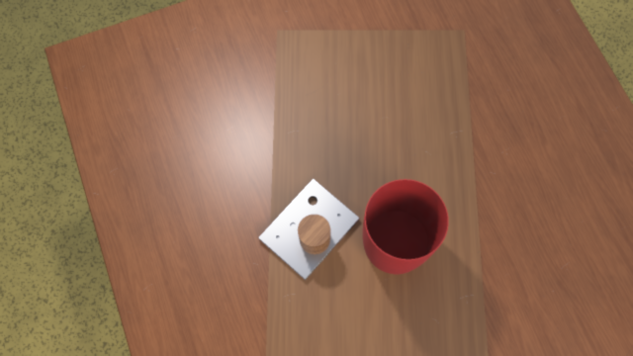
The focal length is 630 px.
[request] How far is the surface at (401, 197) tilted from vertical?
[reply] 2 deg
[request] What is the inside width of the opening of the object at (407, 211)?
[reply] 95mm
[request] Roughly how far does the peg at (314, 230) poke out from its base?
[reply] 51mm
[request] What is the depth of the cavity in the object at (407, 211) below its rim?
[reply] 121mm
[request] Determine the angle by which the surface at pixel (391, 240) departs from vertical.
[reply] 90 deg
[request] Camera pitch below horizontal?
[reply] 72 deg
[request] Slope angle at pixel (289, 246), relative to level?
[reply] 0 deg
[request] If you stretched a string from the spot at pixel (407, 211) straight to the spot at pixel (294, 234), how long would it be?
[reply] 157mm
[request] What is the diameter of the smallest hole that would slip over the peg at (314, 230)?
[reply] 42mm
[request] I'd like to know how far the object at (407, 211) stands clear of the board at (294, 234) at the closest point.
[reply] 14mm
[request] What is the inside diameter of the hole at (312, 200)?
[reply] 14mm
